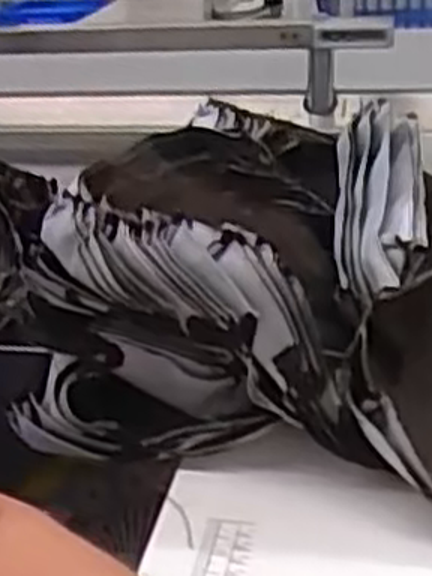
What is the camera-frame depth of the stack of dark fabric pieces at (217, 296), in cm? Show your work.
Edges: (24, 251), (424, 251)
True size parallel to the image plane ≈ 25.7 cm
Apparent size = 424 − 24 = 400 px
Focal length ≈ 1030 px
Depth = focal length × true size ÷ apparent size = 1030 × 25.7 ÷ 400 = 66.2 cm
